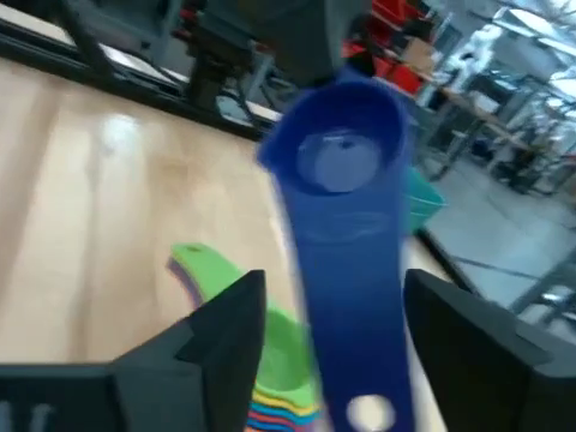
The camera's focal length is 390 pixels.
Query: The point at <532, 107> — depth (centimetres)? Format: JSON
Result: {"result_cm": 498.6}
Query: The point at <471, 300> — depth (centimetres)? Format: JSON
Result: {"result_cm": 8.2}
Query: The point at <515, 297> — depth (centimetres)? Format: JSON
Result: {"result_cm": 289.6}
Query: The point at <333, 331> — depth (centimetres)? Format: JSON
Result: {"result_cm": 11.1}
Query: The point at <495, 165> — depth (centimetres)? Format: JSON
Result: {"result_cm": 527.0}
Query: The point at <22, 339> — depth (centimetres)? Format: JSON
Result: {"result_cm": 22.4}
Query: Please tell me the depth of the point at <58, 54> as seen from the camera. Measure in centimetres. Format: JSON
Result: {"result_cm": 49.4}
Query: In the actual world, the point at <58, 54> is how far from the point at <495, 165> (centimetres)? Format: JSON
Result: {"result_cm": 574.8}
